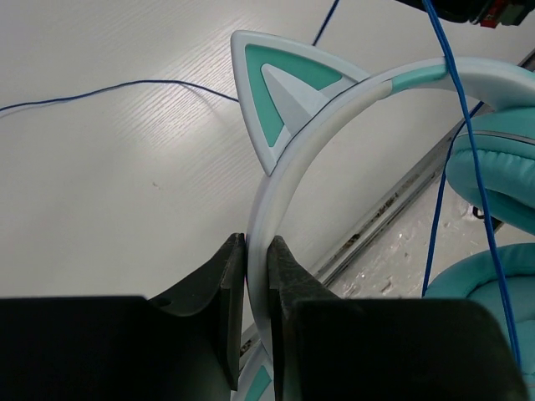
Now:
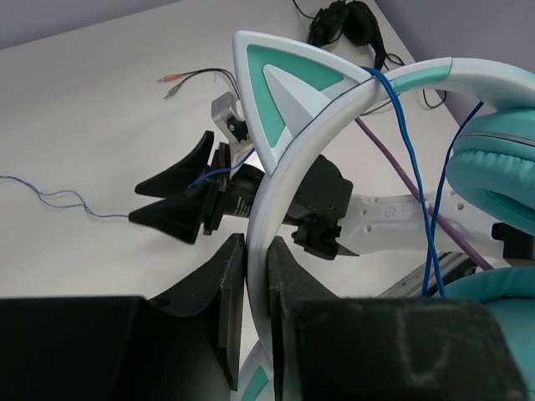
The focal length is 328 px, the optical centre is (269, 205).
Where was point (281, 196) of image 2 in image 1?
moved
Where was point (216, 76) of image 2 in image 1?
out of view
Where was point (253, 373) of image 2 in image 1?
moved
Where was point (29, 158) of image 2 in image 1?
out of view
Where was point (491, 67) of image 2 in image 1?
moved
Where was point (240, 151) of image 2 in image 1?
out of view
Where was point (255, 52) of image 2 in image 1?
moved
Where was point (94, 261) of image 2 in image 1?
[1, 180]
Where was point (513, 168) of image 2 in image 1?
moved
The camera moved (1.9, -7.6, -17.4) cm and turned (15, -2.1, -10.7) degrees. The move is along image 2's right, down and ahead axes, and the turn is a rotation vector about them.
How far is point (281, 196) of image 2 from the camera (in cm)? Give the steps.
Same point in image 1: it moved, so can't triangulate
Depth by eye ≈ 12.3 cm
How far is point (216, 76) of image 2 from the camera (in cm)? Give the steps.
Same point in image 1: out of view, so can't triangulate
Depth by eye ≈ 63.3 cm
